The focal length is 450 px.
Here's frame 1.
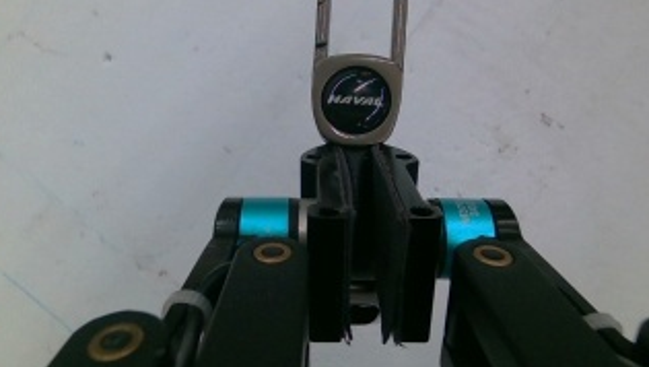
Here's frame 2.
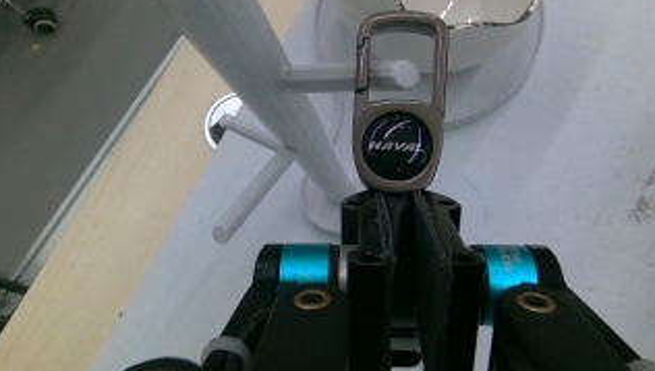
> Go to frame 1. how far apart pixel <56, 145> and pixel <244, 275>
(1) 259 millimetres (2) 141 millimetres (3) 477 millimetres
1
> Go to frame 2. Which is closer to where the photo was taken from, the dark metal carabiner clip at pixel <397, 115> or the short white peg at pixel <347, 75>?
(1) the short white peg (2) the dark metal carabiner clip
2
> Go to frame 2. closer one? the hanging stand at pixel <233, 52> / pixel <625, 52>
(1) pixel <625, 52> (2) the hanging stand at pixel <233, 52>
2
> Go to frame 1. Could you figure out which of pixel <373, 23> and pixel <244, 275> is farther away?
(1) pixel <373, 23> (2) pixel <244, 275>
1
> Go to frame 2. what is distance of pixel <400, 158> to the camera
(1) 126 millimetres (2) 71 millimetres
1
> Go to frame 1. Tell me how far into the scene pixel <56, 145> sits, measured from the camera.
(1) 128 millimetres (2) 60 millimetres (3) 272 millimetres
3
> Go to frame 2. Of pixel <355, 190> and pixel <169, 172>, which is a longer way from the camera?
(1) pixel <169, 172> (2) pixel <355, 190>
1
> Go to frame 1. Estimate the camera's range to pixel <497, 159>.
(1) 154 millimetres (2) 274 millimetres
2
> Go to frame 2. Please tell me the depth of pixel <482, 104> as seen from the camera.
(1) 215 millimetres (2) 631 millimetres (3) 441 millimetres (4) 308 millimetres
4
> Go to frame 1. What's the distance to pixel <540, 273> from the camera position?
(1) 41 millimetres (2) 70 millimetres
2
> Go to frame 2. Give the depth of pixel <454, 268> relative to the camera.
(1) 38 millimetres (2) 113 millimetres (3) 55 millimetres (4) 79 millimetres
4
